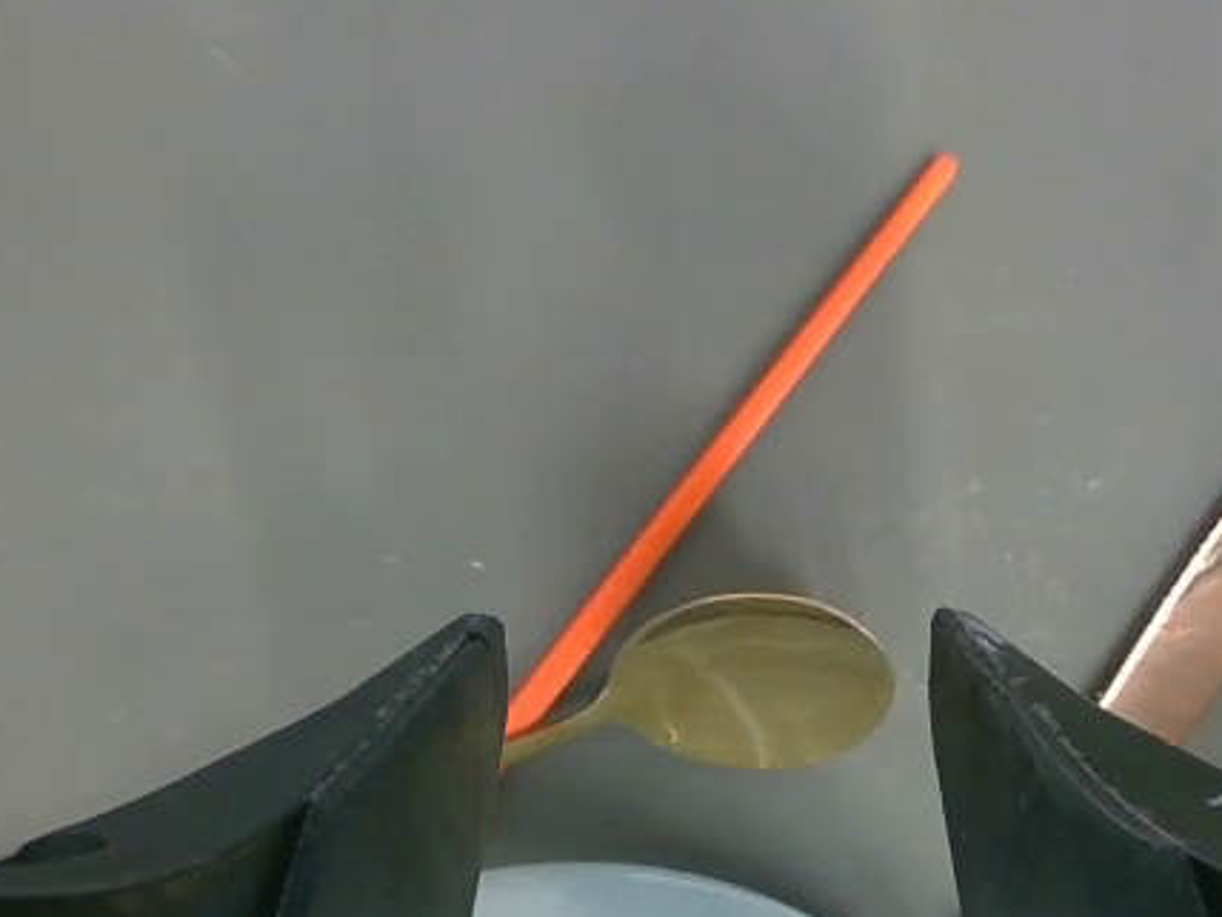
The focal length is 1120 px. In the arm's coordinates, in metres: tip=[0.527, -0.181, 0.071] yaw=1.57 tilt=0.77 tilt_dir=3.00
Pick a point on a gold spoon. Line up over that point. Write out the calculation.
Gold spoon: pixel (758, 681)
Spot straight below the gripper: (678, 576)
Gap right in the picture ≈ 0.011 m
Gap up in the picture ≈ -0.015 m
Picture right, in the arm's axes = (cos(yaw), sin(yaw)) = (cos(1.57), sin(1.57)) = (0.001, 1.000)
Picture up, in the arm's axes = (-sin(yaw), cos(yaw)) = (-1.000, 0.001)
Move = gap right × picture right + gap up × picture up = 0.011 × (0.001, 1.000) + (-0.015) × (-1.000, 0.001) = (0.015, 0.011) m
Goal = tip + move = (0.527, -0.181) + (0.015, 0.011) = (0.542, -0.170) m
Distance to move = √(0.015² + 0.011²) = 0.019 m
Lined up before the move (within 0.02 m)? 0.019 < 0.02, so yes
